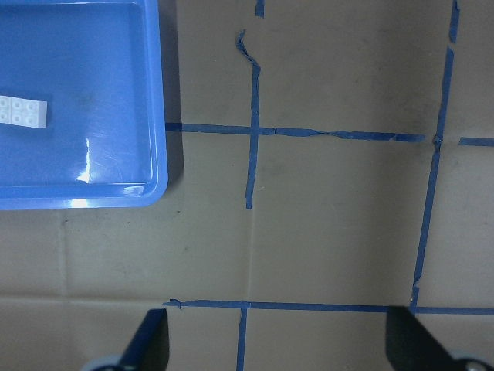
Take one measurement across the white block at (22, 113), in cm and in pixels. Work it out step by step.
Physical size ≈ 3.1 cm
Endpoints: (21, 125), (24, 99)
Apparent size = sqrt((24 - 21)^2 + (125 - 99)^2) = 26 px
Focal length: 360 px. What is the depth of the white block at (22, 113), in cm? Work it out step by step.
Depth = focal length * physical size / apparent size = 360 * 3.1 / 26 = 42.9 cm
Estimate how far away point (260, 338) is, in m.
0.512
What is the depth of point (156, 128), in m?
0.422
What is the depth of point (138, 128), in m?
0.450
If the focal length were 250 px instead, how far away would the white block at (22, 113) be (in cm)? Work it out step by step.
Depth = focal length * physical size / apparent size = 250 * 3.1 / 26 = 29.8 cm
